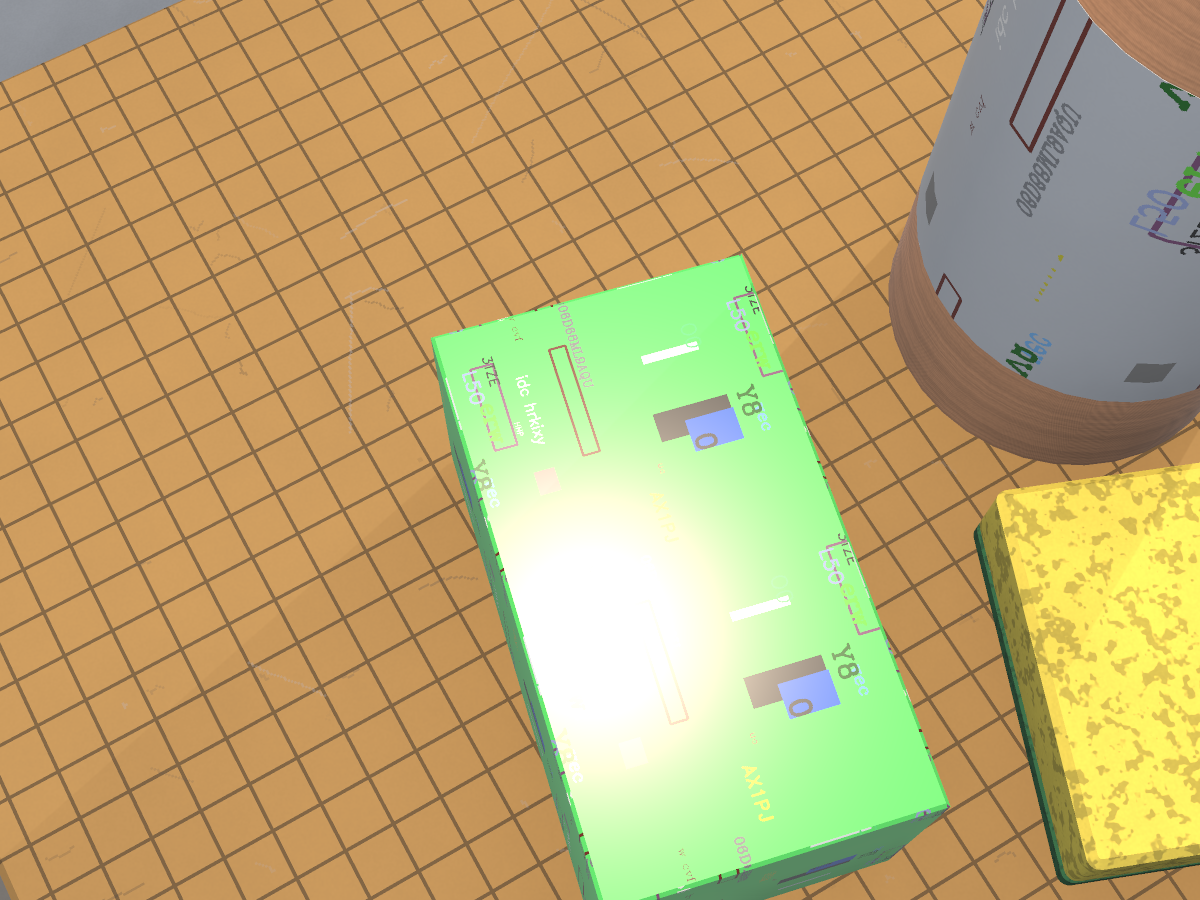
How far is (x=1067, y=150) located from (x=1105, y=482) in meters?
0.104

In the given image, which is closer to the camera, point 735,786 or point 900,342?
point 735,786

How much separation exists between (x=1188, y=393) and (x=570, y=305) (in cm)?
14.5

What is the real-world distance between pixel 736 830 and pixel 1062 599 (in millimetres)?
107

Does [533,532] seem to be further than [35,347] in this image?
No

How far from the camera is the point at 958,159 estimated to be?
365 mm

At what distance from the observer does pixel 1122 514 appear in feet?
1.292

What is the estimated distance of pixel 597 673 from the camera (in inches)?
13.15

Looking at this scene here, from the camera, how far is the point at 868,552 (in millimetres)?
419

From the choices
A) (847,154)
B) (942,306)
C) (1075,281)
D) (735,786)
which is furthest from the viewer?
(847,154)

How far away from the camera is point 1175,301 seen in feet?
1.128

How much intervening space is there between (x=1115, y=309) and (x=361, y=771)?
196mm

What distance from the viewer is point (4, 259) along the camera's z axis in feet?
1.459

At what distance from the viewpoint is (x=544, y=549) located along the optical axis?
34.3cm

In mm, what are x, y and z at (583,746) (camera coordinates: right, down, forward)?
(-3, 56, 329)

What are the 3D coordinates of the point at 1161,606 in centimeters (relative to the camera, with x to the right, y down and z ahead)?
(12.5, 3.5, 38.6)

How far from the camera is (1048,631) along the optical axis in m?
0.383
